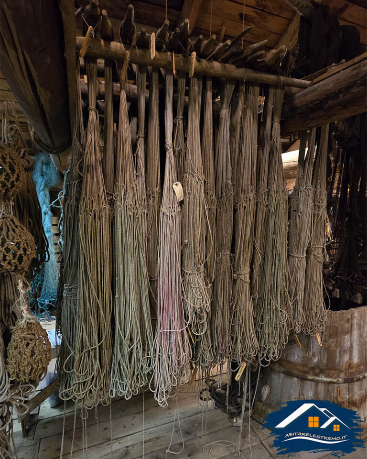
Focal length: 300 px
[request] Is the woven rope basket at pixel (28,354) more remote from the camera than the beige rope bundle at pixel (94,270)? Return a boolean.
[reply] false
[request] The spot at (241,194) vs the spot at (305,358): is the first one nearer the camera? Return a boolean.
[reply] true
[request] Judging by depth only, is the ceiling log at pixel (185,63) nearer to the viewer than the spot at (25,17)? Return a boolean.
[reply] false
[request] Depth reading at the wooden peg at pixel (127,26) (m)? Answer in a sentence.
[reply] In camera coordinates, the wooden peg at pixel (127,26) has a depth of 1.28 meters.
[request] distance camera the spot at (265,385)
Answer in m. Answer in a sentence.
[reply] In this image, the depth of the spot at (265,385) is roughly 2.03 meters.
